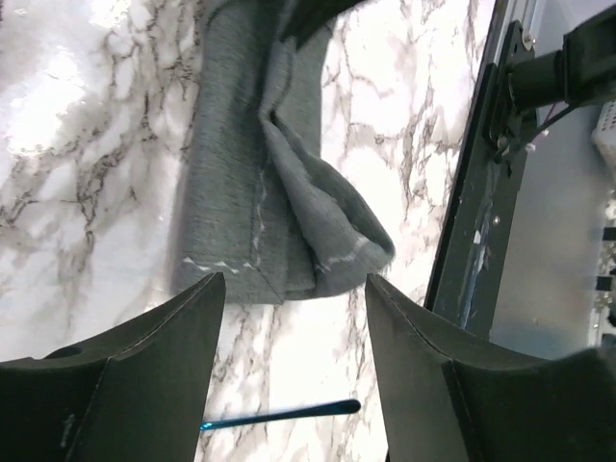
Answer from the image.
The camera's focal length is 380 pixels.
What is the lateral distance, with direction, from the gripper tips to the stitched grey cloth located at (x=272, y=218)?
Left: 0.7in.
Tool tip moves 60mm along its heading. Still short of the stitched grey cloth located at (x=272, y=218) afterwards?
Yep.
